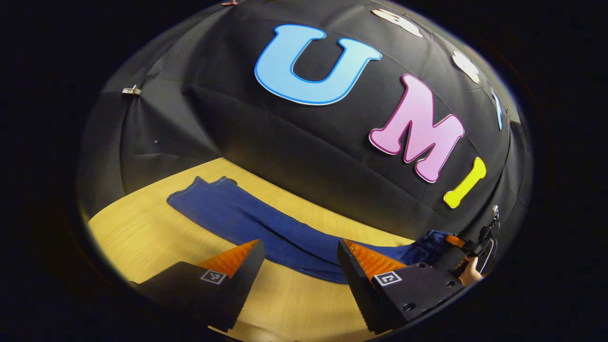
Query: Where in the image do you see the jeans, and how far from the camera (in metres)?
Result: (x=266, y=228), 0.368 m
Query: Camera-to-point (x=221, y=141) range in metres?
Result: 0.530 m
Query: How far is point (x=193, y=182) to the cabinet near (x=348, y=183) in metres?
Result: not in view
